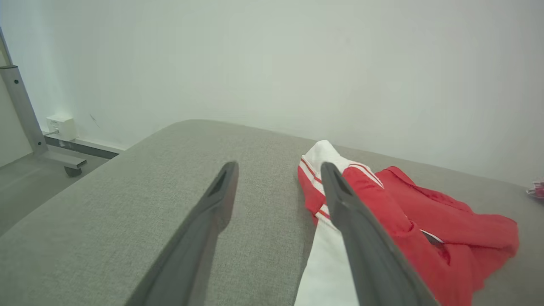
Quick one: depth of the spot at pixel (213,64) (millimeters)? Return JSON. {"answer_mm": 631}
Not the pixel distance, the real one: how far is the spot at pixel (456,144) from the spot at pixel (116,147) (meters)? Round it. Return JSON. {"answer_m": 1.22}
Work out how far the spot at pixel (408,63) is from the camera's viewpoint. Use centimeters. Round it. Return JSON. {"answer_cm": 56}
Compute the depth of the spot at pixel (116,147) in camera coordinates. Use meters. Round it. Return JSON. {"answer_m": 0.82}
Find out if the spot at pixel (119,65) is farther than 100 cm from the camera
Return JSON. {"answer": false}
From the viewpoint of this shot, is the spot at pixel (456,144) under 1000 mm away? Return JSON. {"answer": true}
